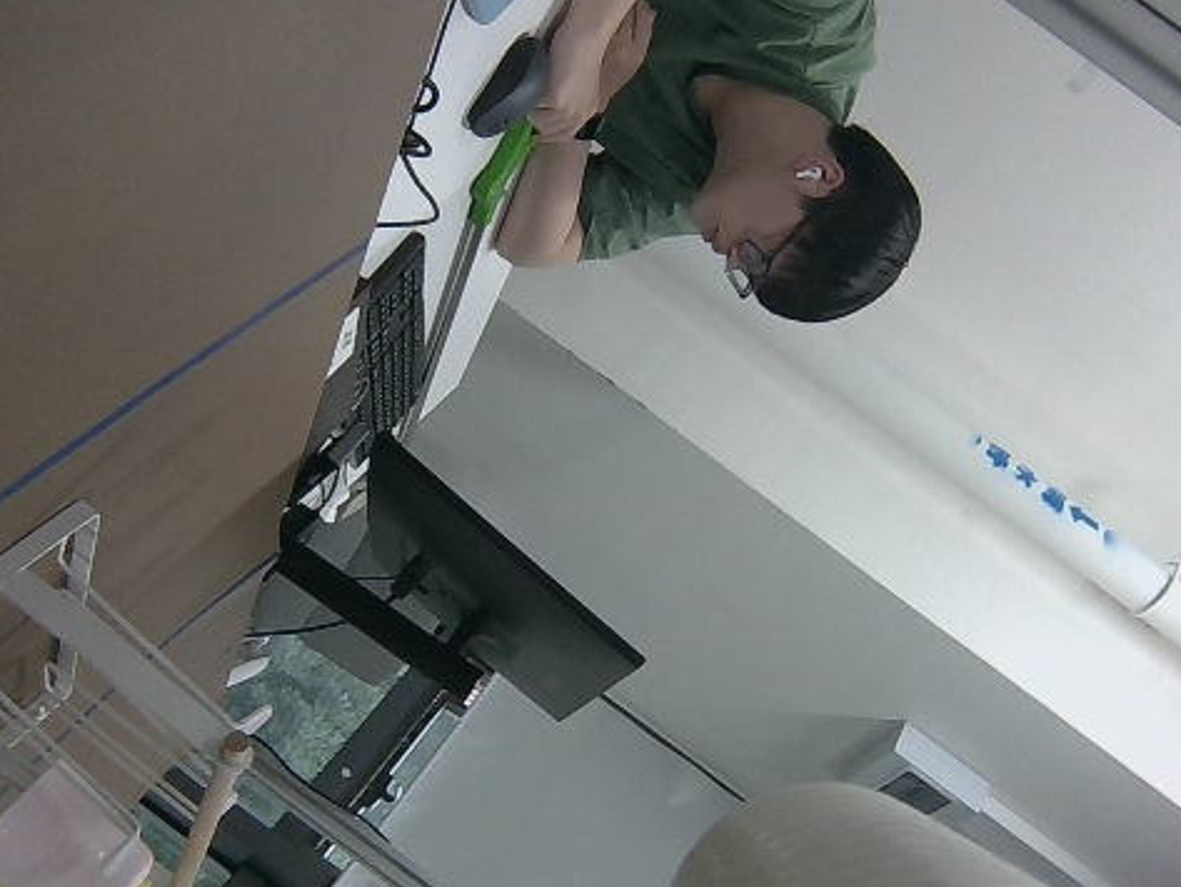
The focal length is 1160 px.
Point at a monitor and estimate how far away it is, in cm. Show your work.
Pixel: (503, 610)
Opposite edges: (368, 494), (598, 694)
Size in the image = √((598 − 368)² + (694 − 494)²) = 305 px
Physical size ≈ 31.2 cm
Distance = focal length × physical size / size in the image = 1160 × 31.2 / 305 = 118.7 cm
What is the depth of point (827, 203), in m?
1.304
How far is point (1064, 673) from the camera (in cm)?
249.2
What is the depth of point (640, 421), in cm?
247.8
